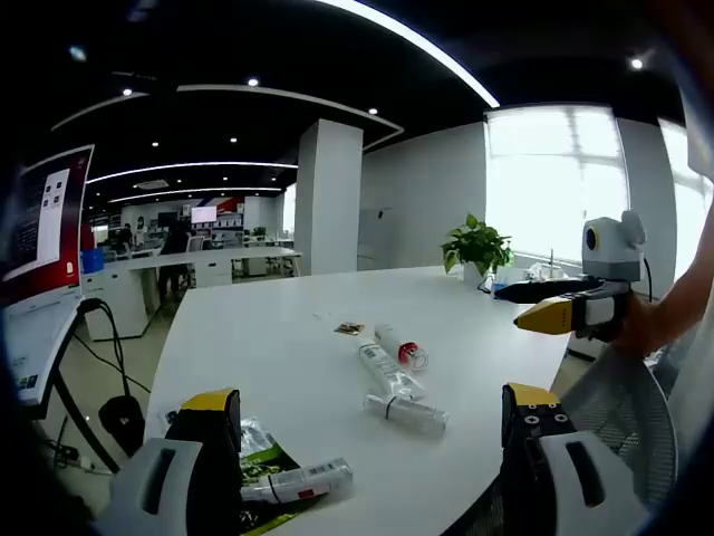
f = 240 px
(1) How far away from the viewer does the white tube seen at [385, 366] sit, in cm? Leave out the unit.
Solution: 39.4
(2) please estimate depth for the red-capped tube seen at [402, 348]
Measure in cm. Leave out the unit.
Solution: 44.4
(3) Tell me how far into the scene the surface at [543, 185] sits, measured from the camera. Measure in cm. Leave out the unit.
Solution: 187.7
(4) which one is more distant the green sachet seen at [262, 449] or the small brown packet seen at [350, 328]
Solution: small brown packet
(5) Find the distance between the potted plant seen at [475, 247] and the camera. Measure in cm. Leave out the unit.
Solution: 112.7
